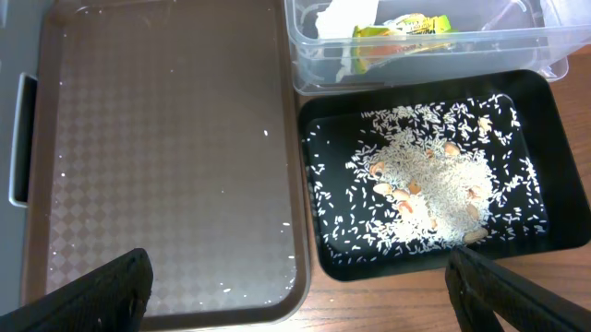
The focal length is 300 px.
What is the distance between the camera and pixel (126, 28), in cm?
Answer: 37.8 centimetres.
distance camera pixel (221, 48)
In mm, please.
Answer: 370 millimetres.
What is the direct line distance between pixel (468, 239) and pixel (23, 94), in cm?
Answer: 51.6 centimetres.
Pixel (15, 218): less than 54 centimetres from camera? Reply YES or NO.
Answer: YES.
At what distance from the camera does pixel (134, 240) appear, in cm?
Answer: 32.7 centimetres.
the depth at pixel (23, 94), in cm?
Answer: 33.2 centimetres.
